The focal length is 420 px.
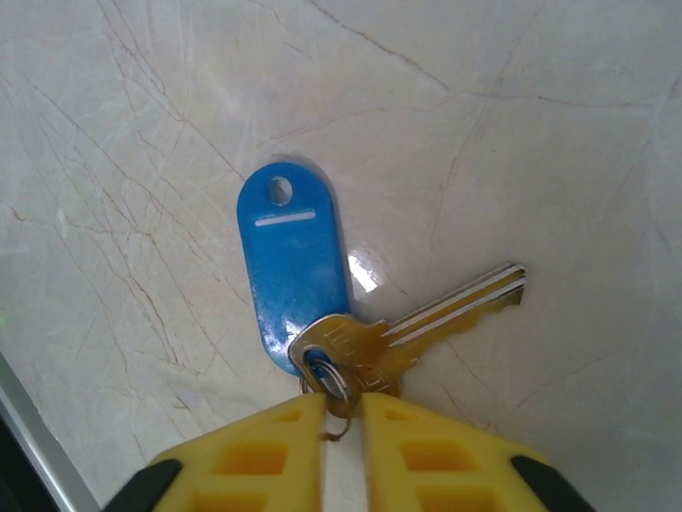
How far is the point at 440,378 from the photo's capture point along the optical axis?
3.40 inches

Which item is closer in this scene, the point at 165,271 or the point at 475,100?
the point at 475,100

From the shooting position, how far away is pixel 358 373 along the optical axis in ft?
0.296

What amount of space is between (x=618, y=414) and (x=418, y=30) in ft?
0.254

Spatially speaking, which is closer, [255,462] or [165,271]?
[255,462]

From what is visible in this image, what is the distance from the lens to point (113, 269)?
12.2 cm

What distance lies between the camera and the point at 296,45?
0.085 metres

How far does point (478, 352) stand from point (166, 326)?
8.4 cm

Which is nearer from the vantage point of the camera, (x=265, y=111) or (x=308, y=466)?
(x=308, y=466)

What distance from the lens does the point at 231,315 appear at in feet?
0.349

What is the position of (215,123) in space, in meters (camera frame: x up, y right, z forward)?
(0.031, -0.028, 0.097)

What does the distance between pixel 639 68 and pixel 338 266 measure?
61 millimetres

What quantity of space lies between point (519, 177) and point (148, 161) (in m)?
0.089

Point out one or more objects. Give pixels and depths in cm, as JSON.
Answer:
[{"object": "blue plastic tag", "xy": [293, 256], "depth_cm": 9.2}, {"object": "keys", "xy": [426, 325], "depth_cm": 8.4}]

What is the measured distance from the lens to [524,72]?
69 mm

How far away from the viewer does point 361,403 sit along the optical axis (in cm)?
8.9

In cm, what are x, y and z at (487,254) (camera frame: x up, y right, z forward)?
(0.1, 2.8, 7.8)

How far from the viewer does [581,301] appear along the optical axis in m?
0.073
